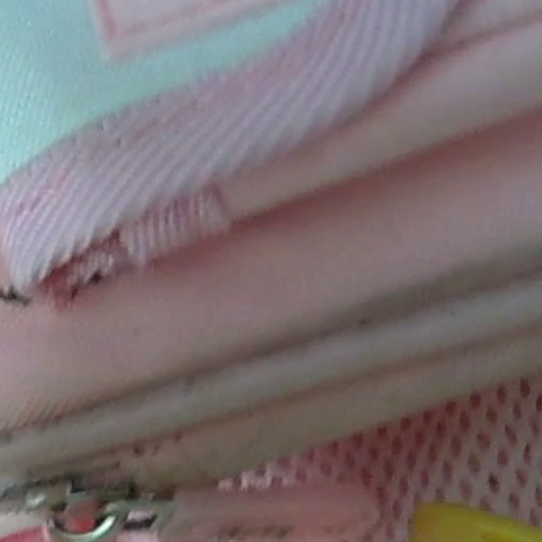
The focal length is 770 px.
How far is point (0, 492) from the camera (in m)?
0.10
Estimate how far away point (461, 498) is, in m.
0.10
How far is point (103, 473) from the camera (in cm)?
10.0
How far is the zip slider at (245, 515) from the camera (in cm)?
10.0
